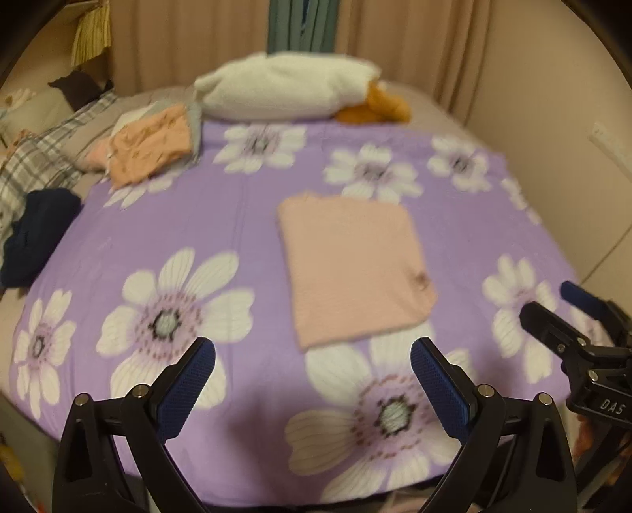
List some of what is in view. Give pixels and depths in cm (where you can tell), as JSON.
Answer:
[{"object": "folded peach garment", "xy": [150, 150], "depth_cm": 45.8}, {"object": "pink ribbed garment", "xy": [351, 268], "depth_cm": 31.5}, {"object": "purple bedspread", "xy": [245, 236], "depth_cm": 37.3}, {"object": "dark navy garment", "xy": [35, 233]}, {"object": "orange cloth", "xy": [375, 106], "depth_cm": 52.2}]

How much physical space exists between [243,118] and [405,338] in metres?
0.640

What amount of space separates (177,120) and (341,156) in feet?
1.462

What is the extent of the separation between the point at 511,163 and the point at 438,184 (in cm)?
86.4

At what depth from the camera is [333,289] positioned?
0.985ft

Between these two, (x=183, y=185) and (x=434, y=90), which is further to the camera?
(x=434, y=90)

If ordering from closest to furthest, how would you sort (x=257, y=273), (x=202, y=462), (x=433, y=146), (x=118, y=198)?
(x=202, y=462) < (x=257, y=273) < (x=118, y=198) < (x=433, y=146)

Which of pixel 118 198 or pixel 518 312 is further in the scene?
pixel 118 198

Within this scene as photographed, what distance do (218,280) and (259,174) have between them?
284 millimetres

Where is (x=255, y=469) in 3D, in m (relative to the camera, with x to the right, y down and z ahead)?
(-0.059, 0.197, 0.178)

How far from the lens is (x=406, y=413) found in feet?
0.730

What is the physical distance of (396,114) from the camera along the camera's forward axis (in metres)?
0.593

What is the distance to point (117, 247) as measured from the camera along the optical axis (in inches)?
13.52

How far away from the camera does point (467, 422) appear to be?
2.20 inches

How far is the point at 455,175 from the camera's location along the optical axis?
1.881 ft

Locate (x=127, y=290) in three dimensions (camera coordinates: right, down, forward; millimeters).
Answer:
(-287, 29, 292)

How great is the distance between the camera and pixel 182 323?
0.272 meters

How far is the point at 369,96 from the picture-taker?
485mm
